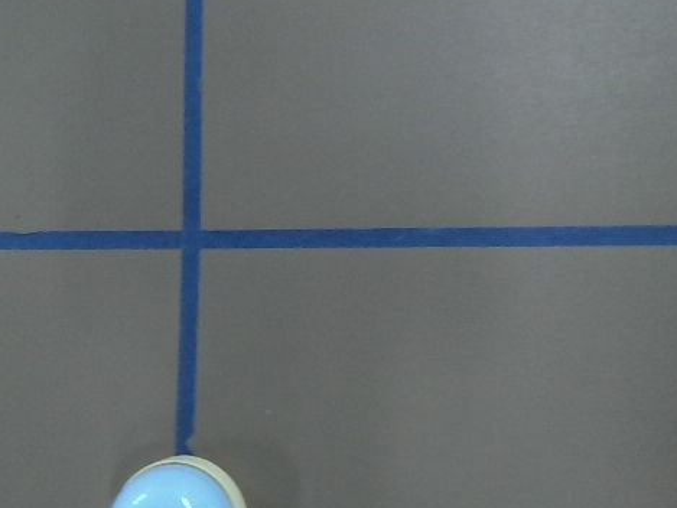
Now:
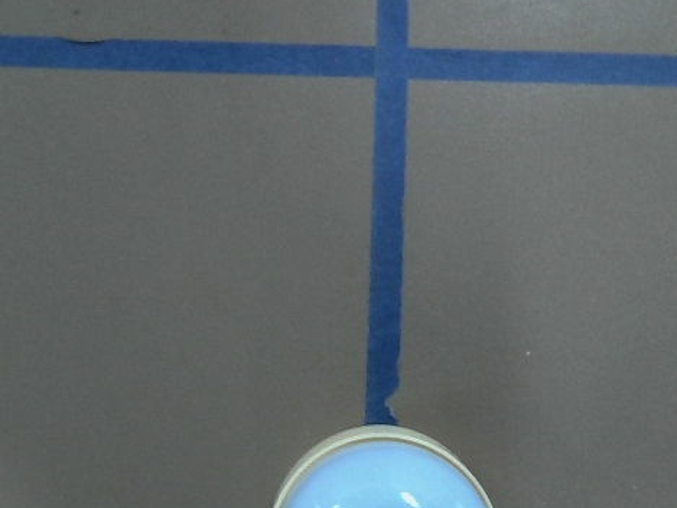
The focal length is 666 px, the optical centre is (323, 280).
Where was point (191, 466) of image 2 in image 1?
[77, 481]
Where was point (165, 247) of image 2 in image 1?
[64, 352]
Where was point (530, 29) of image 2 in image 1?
[271, 216]
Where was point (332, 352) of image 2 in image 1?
[156, 413]
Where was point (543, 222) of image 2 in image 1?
[278, 333]
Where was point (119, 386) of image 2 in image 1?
[39, 433]
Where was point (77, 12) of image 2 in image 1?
[17, 216]
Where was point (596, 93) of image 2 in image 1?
[310, 253]
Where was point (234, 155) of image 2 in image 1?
[103, 297]
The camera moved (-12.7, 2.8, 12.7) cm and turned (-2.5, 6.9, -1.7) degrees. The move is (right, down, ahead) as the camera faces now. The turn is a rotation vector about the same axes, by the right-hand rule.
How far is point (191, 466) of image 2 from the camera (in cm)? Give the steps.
In image 1: (77, 481)
Lens distortion: small
Corrected for the turn = (77, 481) rotated by (2.5, -6.9, 1.7) degrees = (-21, 451)
Shift in x = -21 - 191 = -212 px
Pixels from centre = -21 - 323 = -344 px
Depth = (focal length × move right - pixels from centre × move ahead) / shift = (666 × (-12.7) - (-344) × 12.7) / (-212) = (-8458.2 - (-4368.8)) / (-212) = -4089.4 / (-212) = 19.3 cm
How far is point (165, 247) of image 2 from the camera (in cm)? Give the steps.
In image 1: (64, 352)
Lens distortion: small
Corrected for the turn = (64, 352) rotated by (2.5, -6.9, 1.7) degrees = (-34, 317)
Shift in x = -34 - 165 = -199 px
Pixels from centre = -34 - 323 = -357 px
Depth = (focal length × move right - pixels from centre × move ahead) / shift = (666 × (-12.7) - (-357) × 12.7) / (-199) = (-8458.2 - (-4533.9)) / (-199) = -3924.3 / (-199) = 19.7 cm
